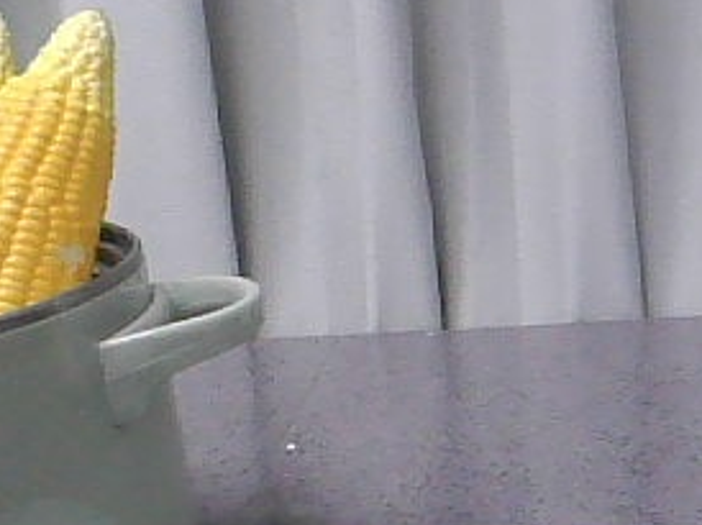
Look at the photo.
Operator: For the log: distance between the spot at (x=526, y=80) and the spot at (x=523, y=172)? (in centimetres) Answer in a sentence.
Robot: The spot at (x=526, y=80) and the spot at (x=523, y=172) sit about 5.7 cm from each other.
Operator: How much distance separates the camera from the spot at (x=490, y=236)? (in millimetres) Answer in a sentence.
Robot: The spot at (x=490, y=236) appears at a camera distance of 807 mm.
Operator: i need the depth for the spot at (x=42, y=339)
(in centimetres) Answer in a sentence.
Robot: Seen from the camera, the spot at (x=42, y=339) lies at a depth of 33.3 cm.
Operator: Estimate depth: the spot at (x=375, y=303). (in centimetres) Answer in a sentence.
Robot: The camera is separated from the spot at (x=375, y=303) by 80.9 cm.
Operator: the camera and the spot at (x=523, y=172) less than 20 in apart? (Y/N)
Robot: N
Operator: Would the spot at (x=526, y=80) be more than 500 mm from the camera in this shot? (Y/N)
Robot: Y
